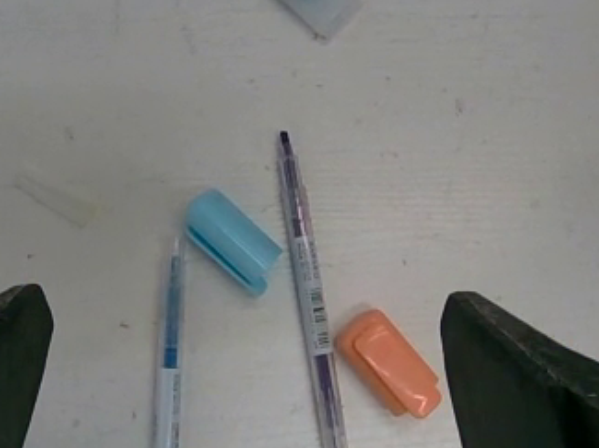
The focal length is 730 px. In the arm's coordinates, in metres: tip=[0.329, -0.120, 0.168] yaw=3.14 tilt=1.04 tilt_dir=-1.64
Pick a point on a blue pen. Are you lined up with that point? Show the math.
Blue pen: at (164, 430)
Where the gripper would land if it went straight down: (217, 321)
Offset right in the image ≈ -0.021 m
Offset up in the image ≈ -0.044 m
Image right, in the arm's axes = (cos(yaw), sin(yaw)) = (cos(3.14), sin(3.14)) = (-1.000, 0.002)
Image up, in the arm's axes = (-sin(yaw), cos(yaw)) = (-0.002, -1.000)
Move = offset right * image right + offset up * image up = -0.021 * (-1.000, 0.002) + (-0.044) * (-0.002, -1.000) = (0.021, 0.044) m
Target = tip + move = (0.329, -0.120) + (0.021, 0.044) = (0.350, -0.076) m
Distance to move = sqrt(0.021^2 + 0.044^2) = 0.049 m
Lined up (within 0.02 m)? 0.049 >= 0.02, so no
